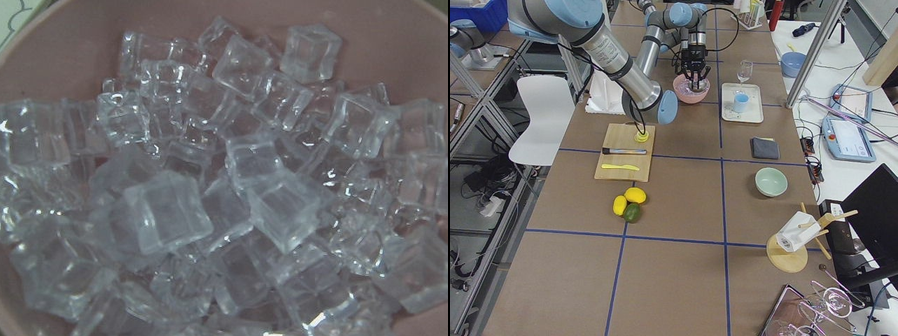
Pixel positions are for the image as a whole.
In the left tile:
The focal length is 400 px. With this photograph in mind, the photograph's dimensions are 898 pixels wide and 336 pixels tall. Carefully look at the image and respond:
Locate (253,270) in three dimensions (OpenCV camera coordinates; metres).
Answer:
(0.011, 0.039, 0.156)

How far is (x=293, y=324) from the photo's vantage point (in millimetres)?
143

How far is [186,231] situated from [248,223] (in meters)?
0.03

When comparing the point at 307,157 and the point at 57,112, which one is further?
the point at 307,157

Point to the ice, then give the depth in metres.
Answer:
(240, 204), 0.163 metres

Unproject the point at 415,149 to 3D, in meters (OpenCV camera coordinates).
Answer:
(0.085, -0.008, 0.179)

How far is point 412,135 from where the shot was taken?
180 millimetres

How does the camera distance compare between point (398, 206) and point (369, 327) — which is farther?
point (398, 206)

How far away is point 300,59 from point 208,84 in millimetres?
50

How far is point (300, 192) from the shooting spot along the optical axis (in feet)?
0.53

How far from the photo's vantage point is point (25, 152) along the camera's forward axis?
14.2cm

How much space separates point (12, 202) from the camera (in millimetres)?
129

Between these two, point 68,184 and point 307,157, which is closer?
point 68,184

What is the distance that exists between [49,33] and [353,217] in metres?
0.15

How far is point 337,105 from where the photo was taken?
192 mm

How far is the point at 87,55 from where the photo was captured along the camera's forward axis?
18.7 cm

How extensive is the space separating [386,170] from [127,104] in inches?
4.69

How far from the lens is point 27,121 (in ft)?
0.47
